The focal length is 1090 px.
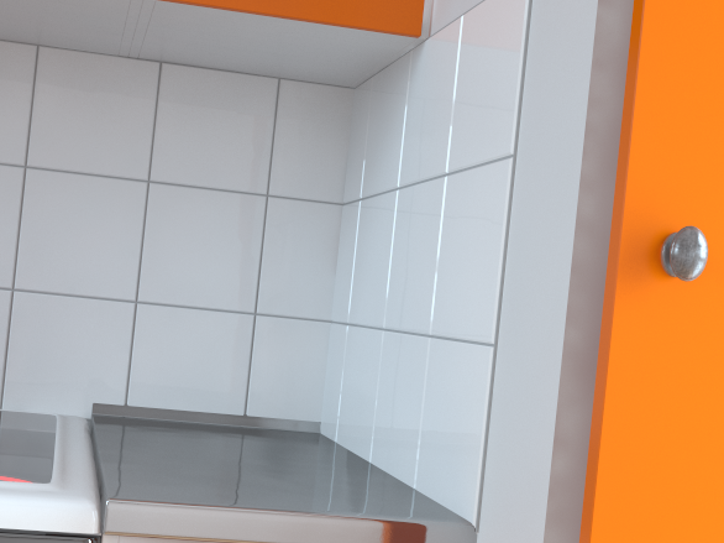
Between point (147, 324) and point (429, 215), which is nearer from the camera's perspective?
point (429, 215)

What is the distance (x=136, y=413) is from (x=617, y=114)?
95 cm

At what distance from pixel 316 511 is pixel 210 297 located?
0.69 meters

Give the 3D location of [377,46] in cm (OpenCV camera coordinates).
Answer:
(2, -30, 147)

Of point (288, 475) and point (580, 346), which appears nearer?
point (580, 346)

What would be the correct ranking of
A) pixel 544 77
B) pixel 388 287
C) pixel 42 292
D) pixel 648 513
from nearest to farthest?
pixel 648 513 → pixel 544 77 → pixel 388 287 → pixel 42 292

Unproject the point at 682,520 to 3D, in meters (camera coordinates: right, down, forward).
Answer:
(0.24, 0.19, 0.85)

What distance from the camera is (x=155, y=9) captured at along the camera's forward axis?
1370 millimetres

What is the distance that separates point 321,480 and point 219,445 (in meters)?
0.24

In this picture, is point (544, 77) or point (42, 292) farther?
point (42, 292)

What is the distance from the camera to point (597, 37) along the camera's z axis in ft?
3.17

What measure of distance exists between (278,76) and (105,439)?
651mm

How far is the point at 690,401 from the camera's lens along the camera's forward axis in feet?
2.80

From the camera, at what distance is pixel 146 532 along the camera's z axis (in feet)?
3.28

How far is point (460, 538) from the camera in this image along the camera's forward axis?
108 cm

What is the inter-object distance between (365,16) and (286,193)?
41 centimetres

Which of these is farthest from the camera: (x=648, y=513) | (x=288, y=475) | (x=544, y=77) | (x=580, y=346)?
(x=288, y=475)

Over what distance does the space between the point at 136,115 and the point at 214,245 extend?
9.1 inches

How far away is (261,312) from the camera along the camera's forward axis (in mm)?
1710

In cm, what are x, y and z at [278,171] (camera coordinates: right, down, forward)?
(-13, -16, 172)

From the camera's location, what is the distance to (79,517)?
99 centimetres

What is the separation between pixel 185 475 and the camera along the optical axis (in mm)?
1169

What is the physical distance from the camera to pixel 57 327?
163 cm
